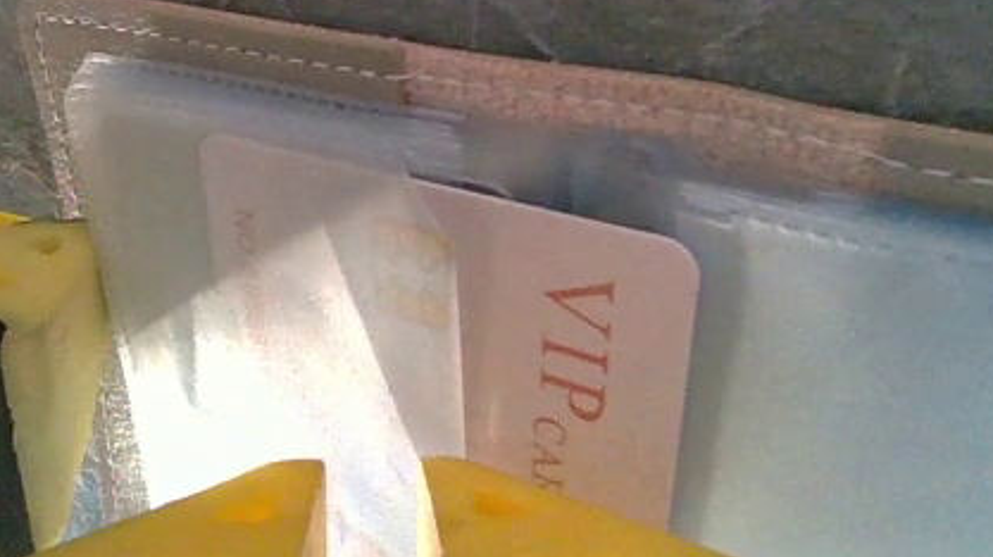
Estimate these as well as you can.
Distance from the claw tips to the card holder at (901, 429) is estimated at 49 millimeters.
